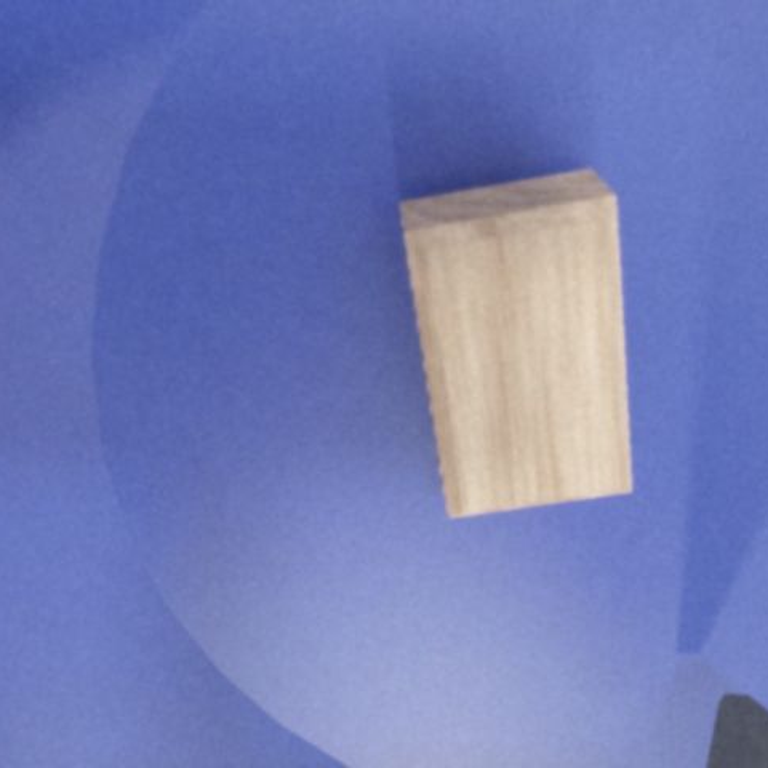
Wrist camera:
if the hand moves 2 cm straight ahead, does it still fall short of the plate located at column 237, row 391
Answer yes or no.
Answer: No
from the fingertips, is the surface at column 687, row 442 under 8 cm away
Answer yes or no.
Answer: Yes
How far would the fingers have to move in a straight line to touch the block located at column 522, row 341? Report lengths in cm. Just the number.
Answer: 5.5
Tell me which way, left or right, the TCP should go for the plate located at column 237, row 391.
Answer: left
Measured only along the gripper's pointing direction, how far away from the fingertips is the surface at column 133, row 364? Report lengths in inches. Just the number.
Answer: 0.4
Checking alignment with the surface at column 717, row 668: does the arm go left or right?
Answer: right
